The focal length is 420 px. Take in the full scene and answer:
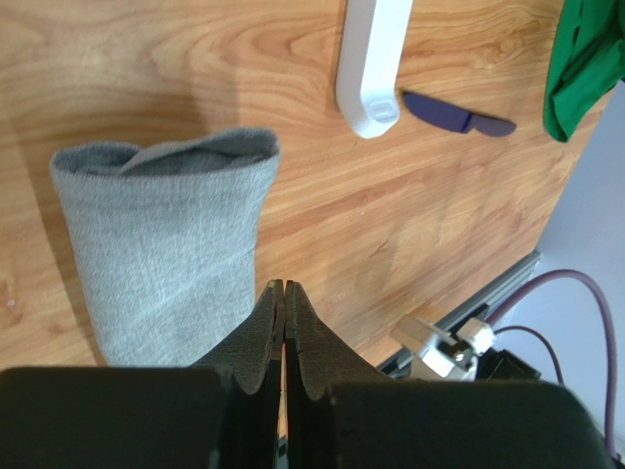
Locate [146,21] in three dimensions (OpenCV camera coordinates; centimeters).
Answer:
(-6.3, -8.0, 15.5)

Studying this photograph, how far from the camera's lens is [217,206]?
16.6cm

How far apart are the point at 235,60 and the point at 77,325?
0.479ft

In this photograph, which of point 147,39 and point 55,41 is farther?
point 147,39

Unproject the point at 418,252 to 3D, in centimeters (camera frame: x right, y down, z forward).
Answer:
(10.8, 1.8, 43.8)

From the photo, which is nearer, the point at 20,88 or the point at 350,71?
the point at 20,88

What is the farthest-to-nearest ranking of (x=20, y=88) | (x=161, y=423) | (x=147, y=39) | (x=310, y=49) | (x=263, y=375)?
1. (x=310, y=49)
2. (x=147, y=39)
3. (x=20, y=88)
4. (x=263, y=375)
5. (x=161, y=423)

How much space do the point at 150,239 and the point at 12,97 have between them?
67 mm

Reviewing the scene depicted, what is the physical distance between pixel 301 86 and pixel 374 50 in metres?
0.041

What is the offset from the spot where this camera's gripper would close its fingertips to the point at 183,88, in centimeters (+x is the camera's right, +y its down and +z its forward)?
(-4.5, -8.3, 2.9)

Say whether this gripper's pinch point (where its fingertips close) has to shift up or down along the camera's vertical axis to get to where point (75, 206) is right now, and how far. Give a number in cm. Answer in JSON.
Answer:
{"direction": "up", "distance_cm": 3.1}

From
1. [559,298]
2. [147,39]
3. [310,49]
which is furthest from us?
[559,298]

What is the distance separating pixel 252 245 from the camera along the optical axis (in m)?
0.219

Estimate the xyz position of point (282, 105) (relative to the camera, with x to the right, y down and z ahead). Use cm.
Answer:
(-1.6, -6.7, 22.1)

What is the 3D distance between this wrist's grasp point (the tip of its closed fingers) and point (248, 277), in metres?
0.088

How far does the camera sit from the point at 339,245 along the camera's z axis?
0.327m

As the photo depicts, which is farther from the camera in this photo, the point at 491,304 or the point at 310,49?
the point at 491,304

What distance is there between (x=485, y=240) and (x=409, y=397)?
1.916 ft

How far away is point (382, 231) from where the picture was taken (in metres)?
0.364

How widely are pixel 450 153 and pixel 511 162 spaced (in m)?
0.159

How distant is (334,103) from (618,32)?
1.215 feet

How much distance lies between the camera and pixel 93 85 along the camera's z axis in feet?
0.500

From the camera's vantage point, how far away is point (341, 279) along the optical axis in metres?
0.355

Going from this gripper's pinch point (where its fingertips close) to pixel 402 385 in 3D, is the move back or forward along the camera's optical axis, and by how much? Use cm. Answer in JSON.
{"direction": "back", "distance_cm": 11.6}

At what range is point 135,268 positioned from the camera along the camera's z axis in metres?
0.168

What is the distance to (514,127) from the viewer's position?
0.436 m

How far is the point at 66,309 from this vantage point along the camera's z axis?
18.8 cm
